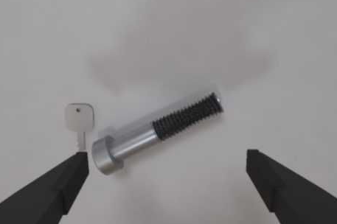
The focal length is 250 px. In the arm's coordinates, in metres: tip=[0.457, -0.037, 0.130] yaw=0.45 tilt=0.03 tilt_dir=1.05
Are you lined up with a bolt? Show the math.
Bolt: pixel (150, 134)
Spot straight below the gripper: (163, 111)
Offset right in the picture ≈ -0.011 m
Offset up in the picture ≈ -0.012 m
Picture right, in the arm's axes = (cos(yaw), sin(yaw)) = (cos(0.45), sin(0.45)) = (0.900, 0.435)
Picture up, in the arm's axes = (-sin(yaw), cos(yaw)) = (-0.435, 0.900)
Move = offset right × picture right + offset up × picture up = -0.011 × (0.900, 0.435) + (-0.012) × (-0.435, 0.900) = (-0.005, -0.016) m
Goal = tip + move = (0.457, -0.037) + (-0.005, -0.016) = (0.452, -0.053) m
Length of the move = √((-0.005)² + (-0.016)²) = 0.017 m
Lined up (within 0.02 m)? 0.017 < 0.02, so yes
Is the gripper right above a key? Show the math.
Key: pixel (80, 121)
Spot straight below the gripper: (163, 111)
Offset right in the picture ≈ -0.075 m
Offset up in the picture ≈ -0.006 m
Picture right, in the arm's axes = (cos(yaw), sin(yaw)) = (cos(0.45), sin(0.45)) = (0.900, 0.435)
Picture up, in the arm's axes = (-sin(yaw), cos(yaw)) = (-0.435, 0.900)
Move = offset right × picture right + offset up × picture up = -0.075 × (0.900, 0.435) + (-0.006) × (-0.435, 0.900) = (-0.065, -0.038) m
Goal = tip + move = (0.457, -0.037) + (-0.065, -0.038) = (0.392, -0.075) m
Length of the move = √((-0.065)² + (-0.038)²) = 0.075 m
Lined up (within 0.02 m)? 0.075 ≥ 0.02, so no
